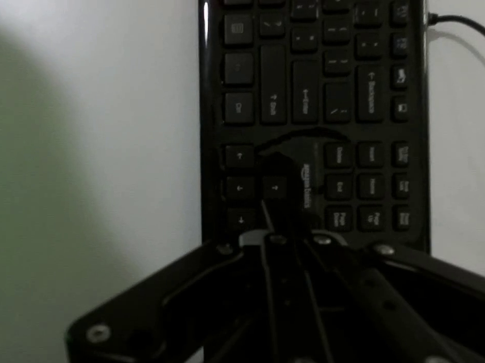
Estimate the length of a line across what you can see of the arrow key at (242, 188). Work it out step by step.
True size: about 1.7 cm
Edges: (225, 188), (254, 188)
Size in pixels = 254 - 225 = 29 px
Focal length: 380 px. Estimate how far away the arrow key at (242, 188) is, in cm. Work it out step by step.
Distance from the camera = focal length * true size / size in pixels = 380 * 1.7 / 29 = 22.3 cm
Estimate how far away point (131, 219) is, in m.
0.234
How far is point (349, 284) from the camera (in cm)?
9.6
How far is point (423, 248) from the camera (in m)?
0.225
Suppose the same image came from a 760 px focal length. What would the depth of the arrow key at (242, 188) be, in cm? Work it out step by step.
Distance from the camera = focal length * true size / size in pixels = 760 * 1.7 / 29 = 44.6 cm
